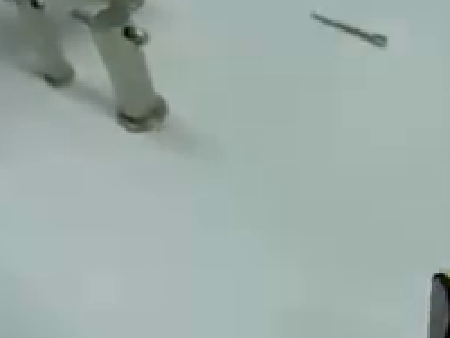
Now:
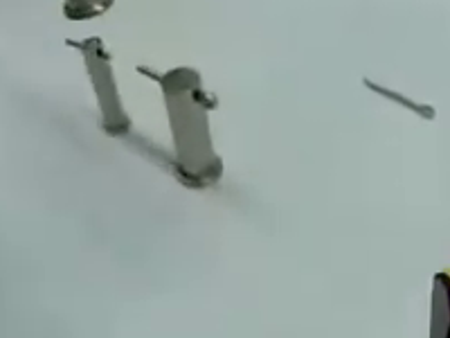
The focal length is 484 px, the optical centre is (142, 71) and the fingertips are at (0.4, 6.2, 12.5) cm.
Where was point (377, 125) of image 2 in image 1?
[330, 60]
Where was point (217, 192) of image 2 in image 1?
[163, 135]
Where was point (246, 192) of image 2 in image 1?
[194, 134]
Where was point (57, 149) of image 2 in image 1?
[3, 106]
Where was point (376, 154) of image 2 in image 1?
[329, 87]
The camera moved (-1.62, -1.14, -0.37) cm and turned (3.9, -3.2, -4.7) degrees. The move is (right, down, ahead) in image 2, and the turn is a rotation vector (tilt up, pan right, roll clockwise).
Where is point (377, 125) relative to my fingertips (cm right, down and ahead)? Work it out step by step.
Match in image 1: (330, 60)
Lens distortion: too large to triangulate
Depth by eye ≈ 25.6 cm
Right of the camera ≈ 13.6 cm
Down from the camera ≈ 3.1 cm
Offset = (right, down, depth) - fingertips = (13.6, 3.1, 25.6) - (0.4, 6.2, 12.5) = (13.2, -3.1, 13.1) cm
If I closed now, would that point be between the fingertips? no
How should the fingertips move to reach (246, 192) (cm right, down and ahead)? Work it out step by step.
Match in image 1: (194, 134)
Lens distortion: too large to triangulate
Depth by eye ≈ 24.0 cm
Right of the camera ≈ 5.3 cm
Down from the camera ≈ 6.2 cm
Offset = (right, down, depth) - fingertips = (5.3, 6.2, 24.0) - (0.4, 6.2, 12.5) = (4.9, 0.0, 11.5) cm
If I closed now, would that point be between the fingertips? no
